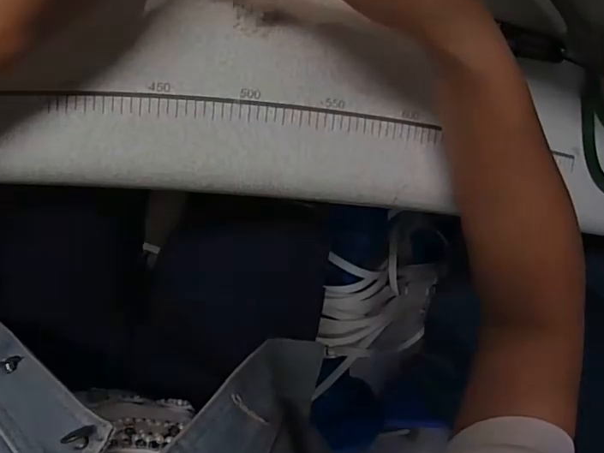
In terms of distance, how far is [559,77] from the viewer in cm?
33.5

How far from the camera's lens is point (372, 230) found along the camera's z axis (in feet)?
2.66

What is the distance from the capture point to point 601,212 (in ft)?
1.24

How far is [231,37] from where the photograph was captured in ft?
0.90

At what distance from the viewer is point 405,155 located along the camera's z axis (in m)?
0.32

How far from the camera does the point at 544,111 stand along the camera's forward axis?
0.34 metres

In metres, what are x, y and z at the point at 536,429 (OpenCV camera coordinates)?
(0.133, 0.104, 0.252)

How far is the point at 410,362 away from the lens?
1.07 meters

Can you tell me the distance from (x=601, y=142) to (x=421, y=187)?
0.16 meters

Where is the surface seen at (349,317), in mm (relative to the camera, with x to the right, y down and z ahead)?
(83, 152, 893)

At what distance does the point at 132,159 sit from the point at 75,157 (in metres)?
0.03

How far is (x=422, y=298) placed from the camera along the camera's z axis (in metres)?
1.08

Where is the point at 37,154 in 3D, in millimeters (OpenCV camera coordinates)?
(-143, -42, 261)

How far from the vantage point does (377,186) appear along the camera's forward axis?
32.4 centimetres
